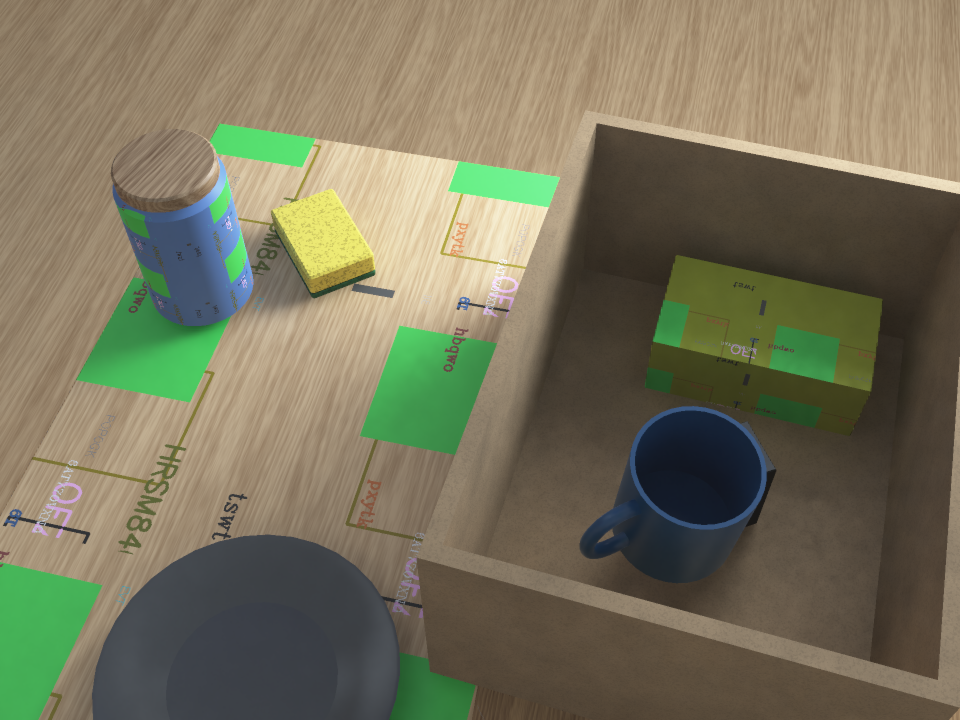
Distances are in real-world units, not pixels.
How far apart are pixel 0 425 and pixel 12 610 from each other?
51.67 inches

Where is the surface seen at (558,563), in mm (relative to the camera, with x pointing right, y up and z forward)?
(57, -149, 827)

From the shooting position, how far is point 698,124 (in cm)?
247.8

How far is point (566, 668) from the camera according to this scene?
0.706 metres

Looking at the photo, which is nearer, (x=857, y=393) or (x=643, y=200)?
(x=857, y=393)

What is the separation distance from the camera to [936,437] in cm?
74.0

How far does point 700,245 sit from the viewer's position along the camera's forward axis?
0.935 m

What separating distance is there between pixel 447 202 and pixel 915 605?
55.7cm

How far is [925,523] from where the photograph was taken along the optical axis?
71.3 centimetres

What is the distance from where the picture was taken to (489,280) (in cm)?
99.8

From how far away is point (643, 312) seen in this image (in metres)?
0.969

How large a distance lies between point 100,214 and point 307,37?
68.7 cm

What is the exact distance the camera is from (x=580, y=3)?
274.4cm

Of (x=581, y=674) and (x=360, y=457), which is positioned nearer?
(x=581, y=674)

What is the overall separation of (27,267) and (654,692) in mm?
1887

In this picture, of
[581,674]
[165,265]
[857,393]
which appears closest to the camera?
[581,674]

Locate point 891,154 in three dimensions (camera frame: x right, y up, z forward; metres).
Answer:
(0.877, 0.438, 2.414)
